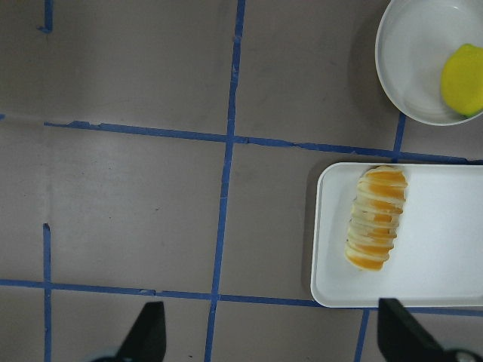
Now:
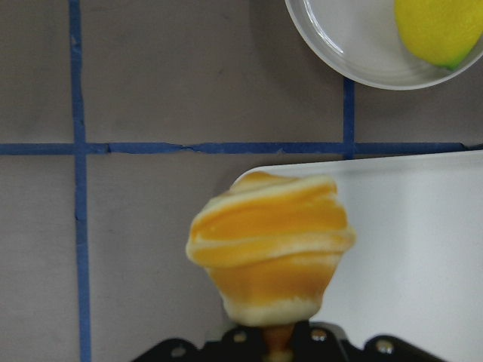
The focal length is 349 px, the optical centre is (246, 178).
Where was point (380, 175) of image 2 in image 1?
[412, 173]
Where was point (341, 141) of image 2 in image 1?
[392, 150]
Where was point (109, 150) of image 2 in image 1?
[247, 141]
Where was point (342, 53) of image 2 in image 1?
[402, 94]
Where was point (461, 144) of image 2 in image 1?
[465, 159]
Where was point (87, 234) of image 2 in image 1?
[228, 192]
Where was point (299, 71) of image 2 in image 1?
[373, 103]
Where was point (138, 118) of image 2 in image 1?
[268, 123]
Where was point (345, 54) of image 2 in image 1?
[404, 95]
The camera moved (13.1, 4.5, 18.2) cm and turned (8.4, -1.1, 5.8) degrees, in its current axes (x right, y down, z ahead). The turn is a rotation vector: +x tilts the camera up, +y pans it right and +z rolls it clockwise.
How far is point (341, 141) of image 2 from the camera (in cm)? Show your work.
Same point in image 1: (392, 150)
Lens distortion: small
Without the rotation = (392, 150) rotated by (-8.4, 1.1, -5.8) degrees = (398, 186)
Disparity in x = 398 - 341 = 57 px
Pixels from centre = 398 - 246 = 152 px
Depth = (focal length * move right - pixels from centre * move ahead) / disparity = (349 * 13.1 - 152 * 18.2) / 57 = (4571.9 - 2766.4) / 57 = 1805.5 / 57 = 31.7 cm
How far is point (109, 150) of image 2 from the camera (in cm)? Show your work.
Same point in image 1: (247, 141)
Lens distortion: small
Without the rotation = (247, 141) rotated by (-8.4, 1.1, -5.8) degrees = (253, 192)
Disparity in x = 253 - 109 = 144 px
Pixels from centre = 253 - 246 = 7 px
Depth = (focal length * move right - pixels from centre * move ahead) / disparity = (349 * 13.1 - 7 * 18.2) / 144 = (4571.9 - 127.4) / 144 = 4444.5 / 144 = 30.9 cm
